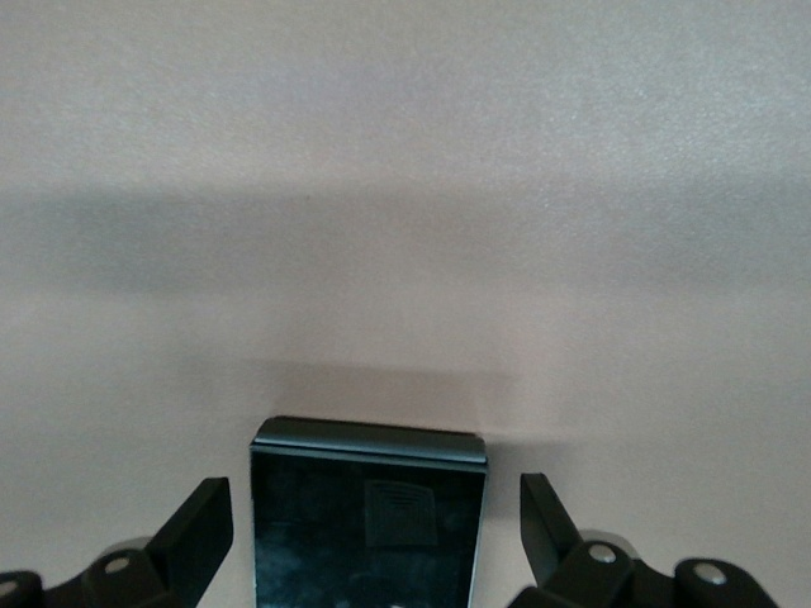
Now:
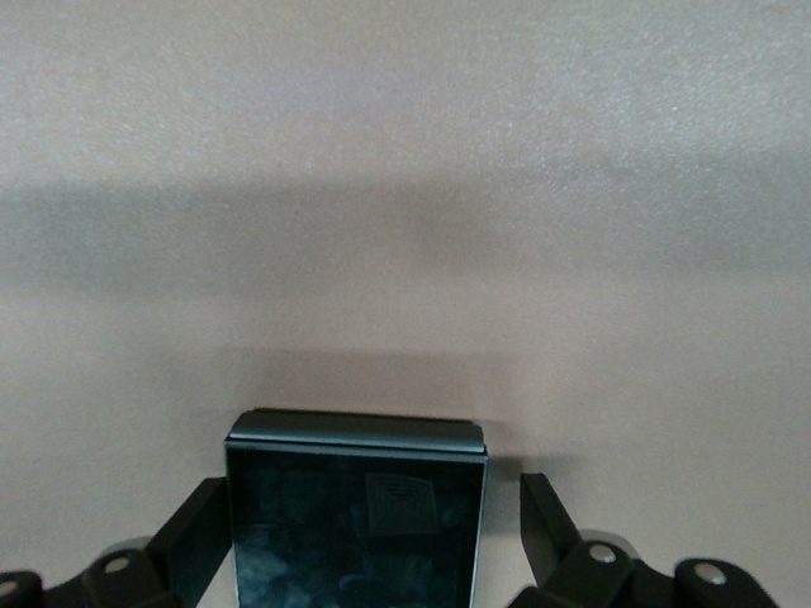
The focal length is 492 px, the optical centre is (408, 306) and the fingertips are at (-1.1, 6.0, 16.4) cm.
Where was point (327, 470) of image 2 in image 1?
[342, 475]
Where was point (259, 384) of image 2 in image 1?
[281, 394]
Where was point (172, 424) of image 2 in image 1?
[201, 428]
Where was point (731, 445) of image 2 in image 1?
[723, 450]
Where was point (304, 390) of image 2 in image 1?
[323, 401]
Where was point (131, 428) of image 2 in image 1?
[162, 430]
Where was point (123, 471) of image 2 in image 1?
[153, 469]
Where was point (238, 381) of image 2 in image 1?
[263, 391]
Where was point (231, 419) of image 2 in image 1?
[255, 425]
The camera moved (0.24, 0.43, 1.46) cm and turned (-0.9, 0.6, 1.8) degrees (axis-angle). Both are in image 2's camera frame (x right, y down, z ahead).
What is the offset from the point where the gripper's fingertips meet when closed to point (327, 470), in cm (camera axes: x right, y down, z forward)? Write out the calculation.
Same point in image 1: (342, 475)
Lens distortion: small
Without the rotation = (342, 475) rotated by (0.9, -0.6, -1.8) degrees = (342, 469)
Parallax in x = 342 - 327 = 15 px
Pixels from centre = 342 - 408 = -66 px
Depth = (focal length · move right - pixels from centre · move ahead) / parallax = (492 · 0.24 - (-66) · 1.46) / 15 = (118.08 - (-96.36)) / 15 = 214.44 / 15 = 14.3 cm
Right of the camera = (x - centre x) · depth / focal length = (327 - 408) · 14.3 / 492 = -2.4 cm
Down from the camera = (y - centre y) · depth / focal length = (470 - 306) · 14.3 / 492 = 4.8 cm
From the fingertips = (right, down, depth) - fingertips = (-2.4, 4.8, 14.3) - (-1.1, 6.0, 16.4) = (-1.3, -1.2, -2.1) cm
Is that point where the fingertips would close? maybe
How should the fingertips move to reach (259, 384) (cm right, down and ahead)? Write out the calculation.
Same point in image 1: (281, 394)
Lens distortion: small
Without the rotation = (281, 394) rotated by (0.9, -0.6, -1.8) degrees = (279, 390)
Parallax in x = 279 - 259 = 20 px
Pixels from centre = 279 - 408 = -129 px
Depth = (focal length · move right - pixels from centre · move ahead) / parallax = (492 · 0.24 - (-129) · 1.46) / 20 = (118.08 - (-188.34)) / 20 = 306.42 / 20 = 15.3 cm
Right of the camera = (x - centre x) · depth / focal length = (259 - 408) · 15.3 / 492 = -4.6 cm
Down from the camera = (y - centre y) · depth / focal length = (384 - 306) · 15.3 / 492 = 2.4 cm
From the fingertips = (right, down, depth) - fingertips = (-4.6, 2.4, 15.3) - (-1.1, 6.0, 16.4) = (-3.5, -3.6, -1.1) cm
Is that point where the fingertips would close? no
